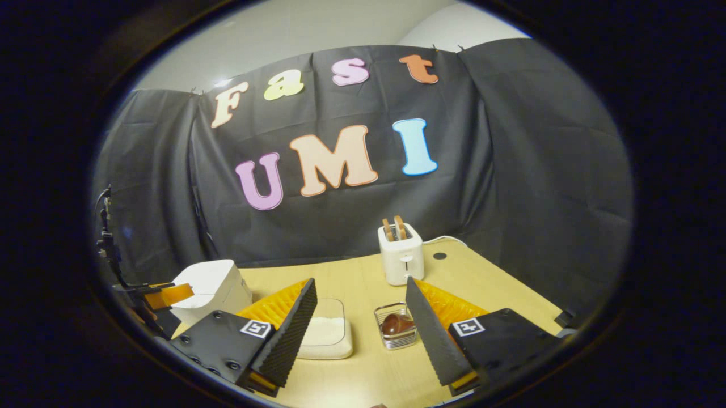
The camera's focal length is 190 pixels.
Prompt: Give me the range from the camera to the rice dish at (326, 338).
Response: 31.3 centimeters

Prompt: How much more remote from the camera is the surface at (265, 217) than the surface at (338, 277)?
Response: 16.4 centimeters

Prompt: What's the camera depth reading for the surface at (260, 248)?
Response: 79.2 centimeters

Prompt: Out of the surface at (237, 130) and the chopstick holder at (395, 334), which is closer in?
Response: the chopstick holder at (395, 334)

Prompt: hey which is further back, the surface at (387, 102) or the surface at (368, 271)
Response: the surface at (387, 102)

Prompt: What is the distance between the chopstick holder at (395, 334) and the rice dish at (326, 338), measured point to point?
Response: 17.3 centimeters

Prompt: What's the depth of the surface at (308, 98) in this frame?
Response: 69.8 centimeters

